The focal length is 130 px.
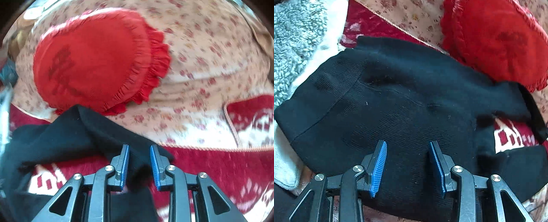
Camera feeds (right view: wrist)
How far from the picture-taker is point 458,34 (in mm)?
289

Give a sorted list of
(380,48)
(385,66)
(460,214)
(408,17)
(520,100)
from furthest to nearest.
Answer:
(408,17)
(520,100)
(380,48)
(385,66)
(460,214)

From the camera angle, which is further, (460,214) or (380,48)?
(380,48)

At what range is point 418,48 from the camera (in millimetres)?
225

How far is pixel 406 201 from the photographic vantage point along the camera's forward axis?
9.9 cm

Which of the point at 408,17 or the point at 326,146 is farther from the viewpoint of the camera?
the point at 408,17

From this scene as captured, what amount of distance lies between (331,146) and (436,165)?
0.100 m

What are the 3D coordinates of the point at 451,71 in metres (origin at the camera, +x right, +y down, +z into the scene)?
(0.069, -0.068, 0.211)

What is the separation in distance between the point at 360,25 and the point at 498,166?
38.2cm

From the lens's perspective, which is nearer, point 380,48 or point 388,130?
point 388,130

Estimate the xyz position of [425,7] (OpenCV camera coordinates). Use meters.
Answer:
(0.049, -0.336, 0.330)

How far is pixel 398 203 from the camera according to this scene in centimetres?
9.8

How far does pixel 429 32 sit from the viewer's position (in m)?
0.374

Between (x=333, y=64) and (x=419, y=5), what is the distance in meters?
0.351

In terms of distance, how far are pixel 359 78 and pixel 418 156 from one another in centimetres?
12.3

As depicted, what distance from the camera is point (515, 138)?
0.669 ft

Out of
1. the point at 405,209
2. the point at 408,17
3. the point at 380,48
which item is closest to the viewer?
the point at 405,209

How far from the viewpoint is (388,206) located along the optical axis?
0.096 metres

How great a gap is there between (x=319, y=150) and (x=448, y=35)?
393 mm

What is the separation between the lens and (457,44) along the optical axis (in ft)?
1.034

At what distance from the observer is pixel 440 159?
0.296 ft

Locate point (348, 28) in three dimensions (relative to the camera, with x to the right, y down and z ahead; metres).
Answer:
(-0.144, -0.193, 0.236)

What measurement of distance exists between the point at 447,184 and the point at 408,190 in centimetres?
5.3
